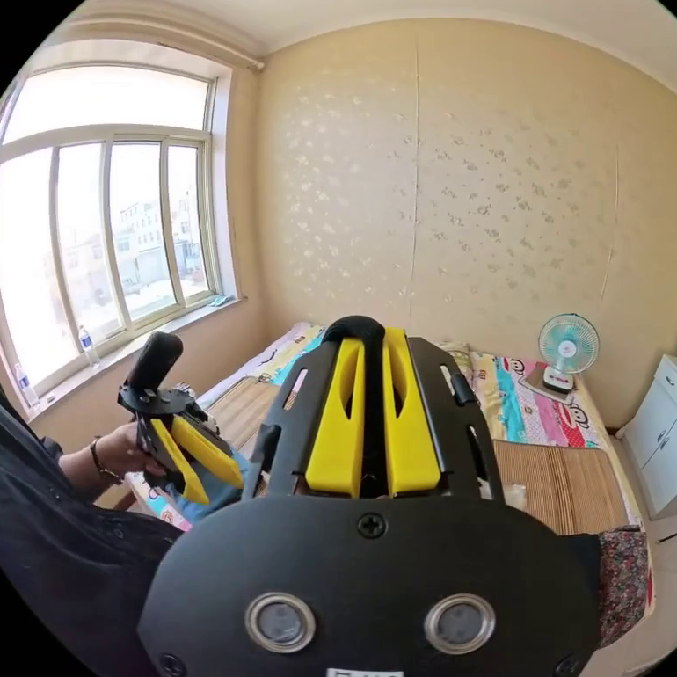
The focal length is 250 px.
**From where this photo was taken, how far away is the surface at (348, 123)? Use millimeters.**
1358 mm

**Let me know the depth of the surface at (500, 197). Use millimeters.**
1157 mm

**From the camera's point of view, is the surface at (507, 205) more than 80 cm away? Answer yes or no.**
yes

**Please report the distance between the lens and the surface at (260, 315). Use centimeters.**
228.8 cm

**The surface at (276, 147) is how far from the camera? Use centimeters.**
164.9 cm

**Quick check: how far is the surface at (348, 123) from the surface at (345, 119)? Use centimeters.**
5.0 cm

